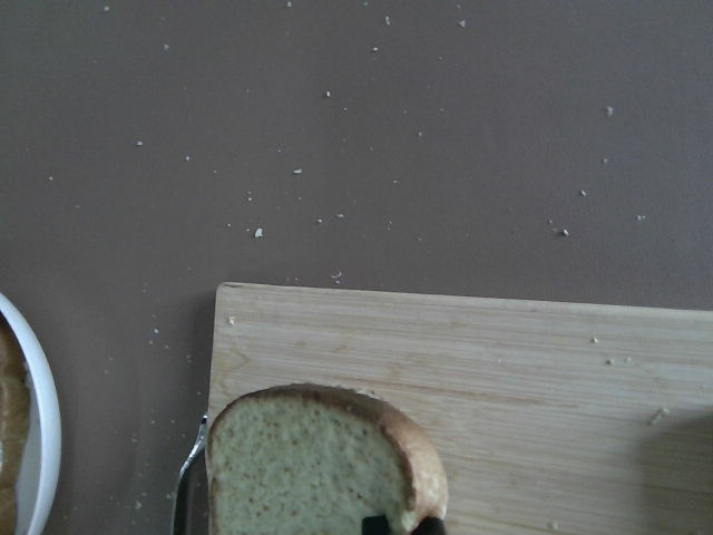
point (504, 158) vs point (360, 468) depth delta:
82 mm
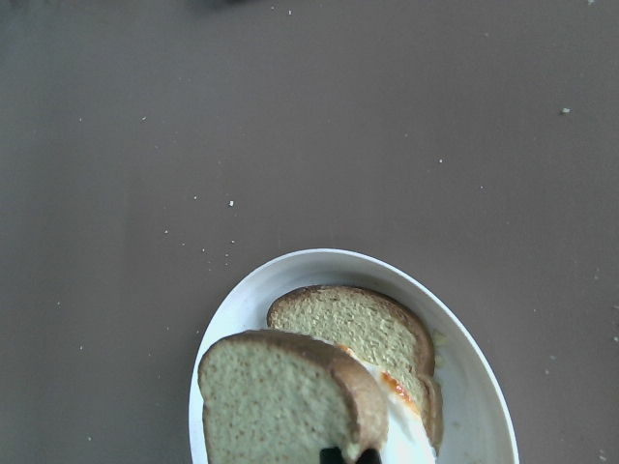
point (411, 140) vs point (502, 278) depth delta:
36 mm
